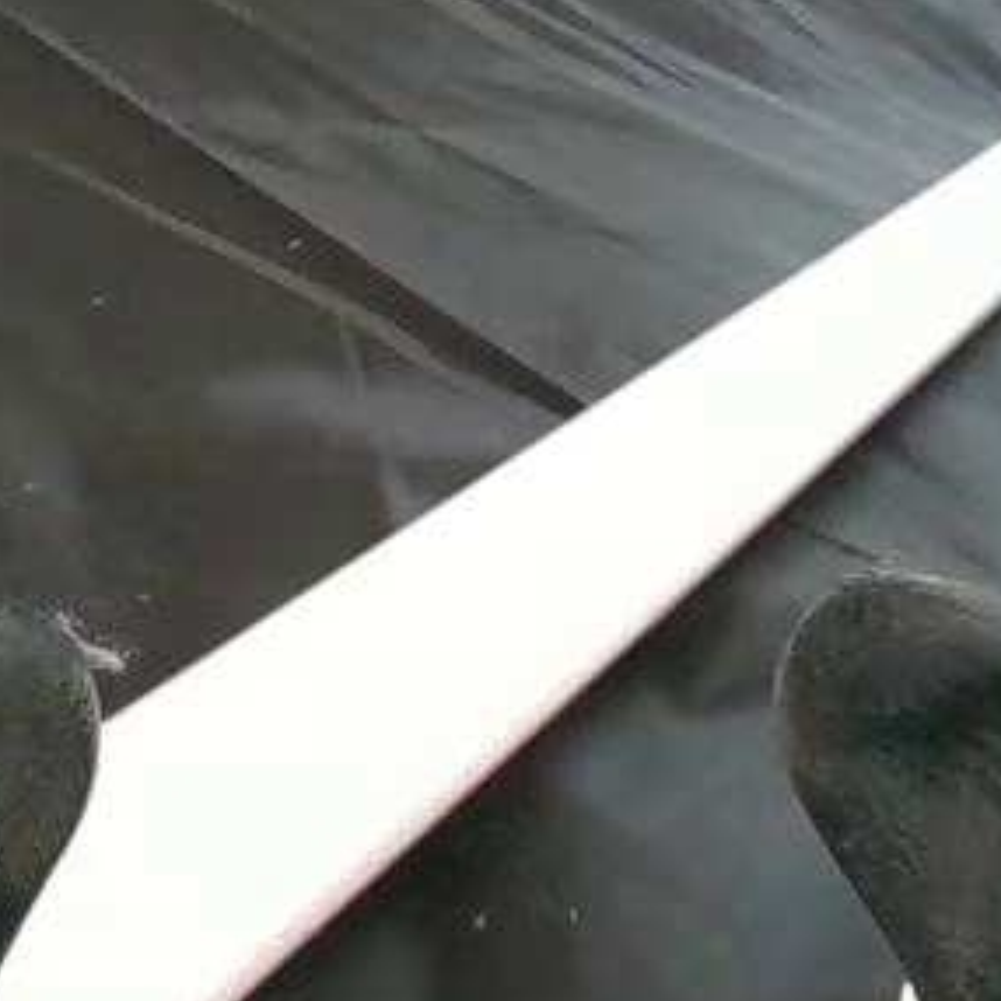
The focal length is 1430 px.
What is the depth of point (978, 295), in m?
0.294
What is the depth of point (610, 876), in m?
0.195
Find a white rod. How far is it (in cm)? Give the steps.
Position in the image: (593, 509)
Opposite edges: (378, 547), (540, 726)
Size in pixels = sqrt((540 - 378)^2 + (726 - 547)^2) = 241 px
Physical size ≈ 3.5 cm
Depth = focal length * physical size / size in pixels = 1430 * 3.5 / 241 = 20.8 cm
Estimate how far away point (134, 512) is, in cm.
23.0
